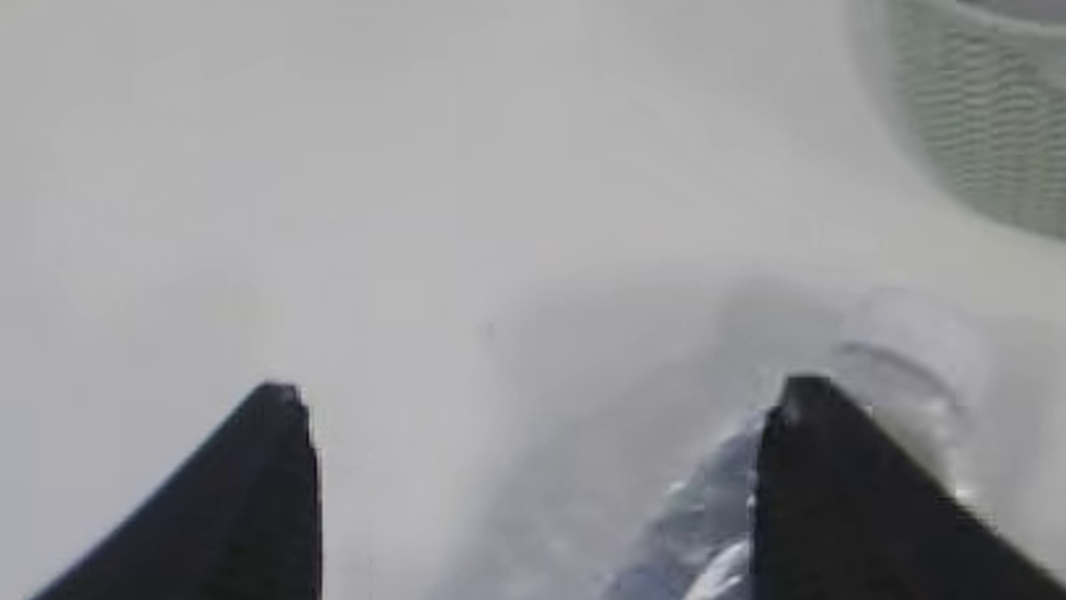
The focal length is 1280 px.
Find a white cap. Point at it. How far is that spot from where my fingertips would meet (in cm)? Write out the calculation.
Where the fingertips would meet: at (530, 416), depth ≈ 12.1 cm
White cap: at (912, 328), depth ≈ 27.2 cm
Forward = object depth − fingertip depth = 27.2 − 12.1 = 15.1 cm
Right of the fingertips ≈ 7.9 cm
Down from the fingertips ≈ 1.3 cm
Straight-line distance = √(forward² + right² + down²) = √(15.1² + 7.9² + 1.3²) = 17.1 cm
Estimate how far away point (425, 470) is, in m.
0.315
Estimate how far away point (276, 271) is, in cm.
35.9
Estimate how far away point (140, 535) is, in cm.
8.9
